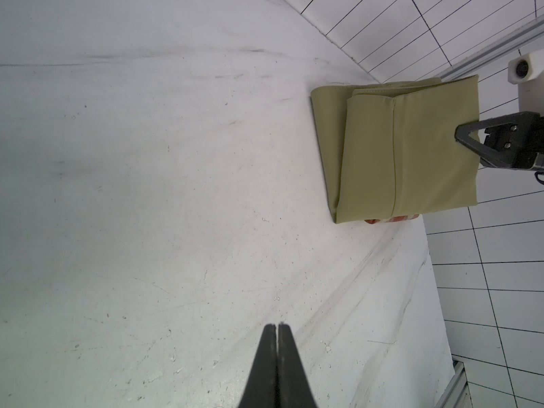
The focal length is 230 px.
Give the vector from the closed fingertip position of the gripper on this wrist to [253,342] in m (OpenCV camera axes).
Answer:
(-0.018, 0.080, 0.135)

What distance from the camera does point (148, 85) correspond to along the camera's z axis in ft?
0.689

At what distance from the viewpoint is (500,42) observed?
0.559m

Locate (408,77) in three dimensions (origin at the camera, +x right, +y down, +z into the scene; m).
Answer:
(0.385, -0.337, 0.653)

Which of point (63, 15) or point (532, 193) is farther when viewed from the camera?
point (532, 193)

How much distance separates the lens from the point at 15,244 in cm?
13.8

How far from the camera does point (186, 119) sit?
0.750ft

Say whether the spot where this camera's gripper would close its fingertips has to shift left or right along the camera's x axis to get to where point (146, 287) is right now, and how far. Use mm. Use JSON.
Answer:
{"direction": "left", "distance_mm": 98}

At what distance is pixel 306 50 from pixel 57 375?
482 millimetres

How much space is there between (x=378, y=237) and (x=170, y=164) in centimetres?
39.7

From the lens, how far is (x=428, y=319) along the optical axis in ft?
1.739

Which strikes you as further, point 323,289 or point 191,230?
point 323,289

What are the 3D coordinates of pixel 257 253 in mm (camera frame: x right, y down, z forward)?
(-16, 52, 254)

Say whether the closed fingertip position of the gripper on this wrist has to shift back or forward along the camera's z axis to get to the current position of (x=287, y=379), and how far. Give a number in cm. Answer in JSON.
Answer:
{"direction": "back", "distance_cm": 2.9}

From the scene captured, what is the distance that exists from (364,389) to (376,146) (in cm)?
33.2

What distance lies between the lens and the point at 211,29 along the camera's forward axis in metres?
0.273

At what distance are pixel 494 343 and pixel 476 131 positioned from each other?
558 millimetres

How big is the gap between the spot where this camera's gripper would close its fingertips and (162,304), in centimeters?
12.7

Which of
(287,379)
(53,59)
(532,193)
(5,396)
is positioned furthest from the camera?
(532,193)

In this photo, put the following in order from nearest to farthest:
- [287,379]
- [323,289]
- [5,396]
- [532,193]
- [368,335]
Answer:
[287,379], [5,396], [323,289], [368,335], [532,193]

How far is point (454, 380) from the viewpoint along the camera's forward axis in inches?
21.80

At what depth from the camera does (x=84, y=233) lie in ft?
0.524

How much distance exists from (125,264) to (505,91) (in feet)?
2.808

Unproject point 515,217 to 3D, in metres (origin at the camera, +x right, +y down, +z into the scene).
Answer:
(0.582, 0.031, 0.551)

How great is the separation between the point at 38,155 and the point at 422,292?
0.677 m

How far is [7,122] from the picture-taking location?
14.5 centimetres
